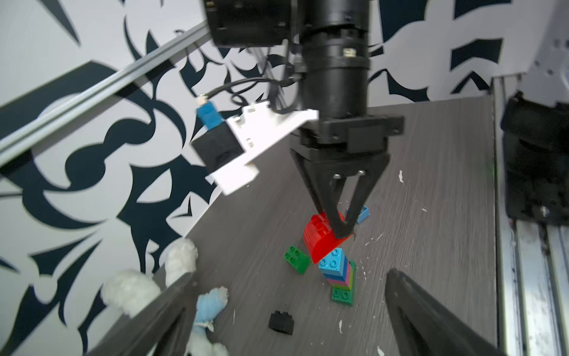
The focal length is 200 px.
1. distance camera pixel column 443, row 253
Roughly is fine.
13 inches.
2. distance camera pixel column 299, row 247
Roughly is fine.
17 inches.
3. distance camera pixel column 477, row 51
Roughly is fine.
20 inches.
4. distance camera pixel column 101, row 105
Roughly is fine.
20 inches.
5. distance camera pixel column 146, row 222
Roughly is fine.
23 inches.
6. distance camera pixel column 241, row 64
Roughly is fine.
32 inches.
